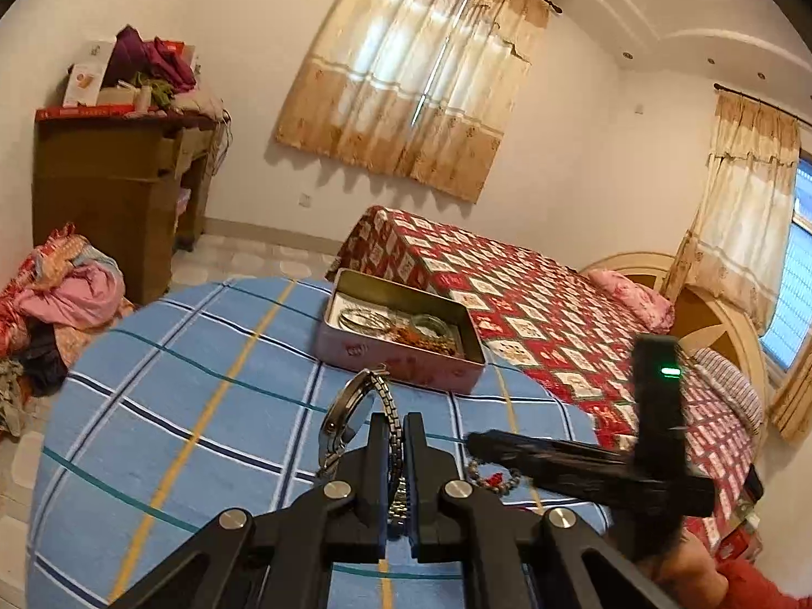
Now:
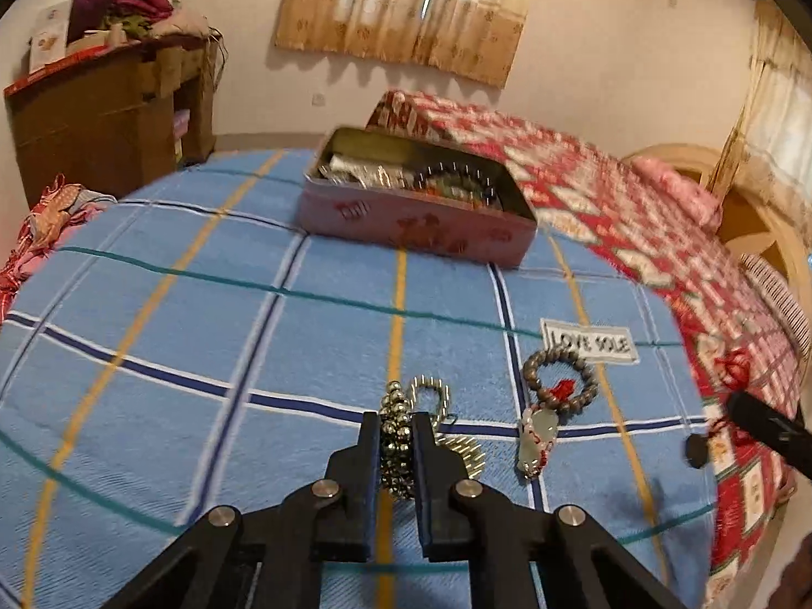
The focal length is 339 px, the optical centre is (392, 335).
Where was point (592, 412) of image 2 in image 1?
[516, 493]
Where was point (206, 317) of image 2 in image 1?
[259, 418]
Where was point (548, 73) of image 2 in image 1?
[518, 189]
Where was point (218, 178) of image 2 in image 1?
[249, 299]
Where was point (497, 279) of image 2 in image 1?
[453, 404]
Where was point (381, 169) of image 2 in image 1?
[372, 310]
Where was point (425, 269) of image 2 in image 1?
[403, 396]
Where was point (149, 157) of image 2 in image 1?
[152, 232]
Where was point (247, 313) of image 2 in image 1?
[287, 419]
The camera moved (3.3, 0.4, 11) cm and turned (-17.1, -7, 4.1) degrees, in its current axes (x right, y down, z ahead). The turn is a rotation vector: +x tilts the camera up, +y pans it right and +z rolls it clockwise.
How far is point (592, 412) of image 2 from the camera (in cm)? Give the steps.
In image 1: (516, 493)
Lens distortion: too large to triangulate
Depth: about 19.1 cm
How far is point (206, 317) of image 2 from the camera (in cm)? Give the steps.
In image 1: (259, 418)
Lens distortion: too large to triangulate
Depth: about 17.7 cm
